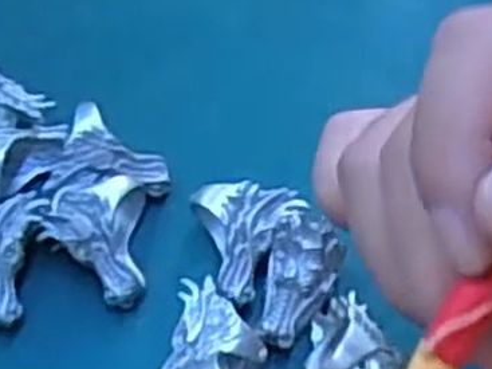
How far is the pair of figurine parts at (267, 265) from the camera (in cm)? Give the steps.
Opposite edges: (202, 188), (314, 316)
True size ≈ 5.3 cm
Size in the image = √((314 − 202)² + (316 − 188)²) = 170 px
Focal length ≈ 990 px
Depth = focal length × true size / size in the image = 990 × 5.3 / 170 = 30.9 cm
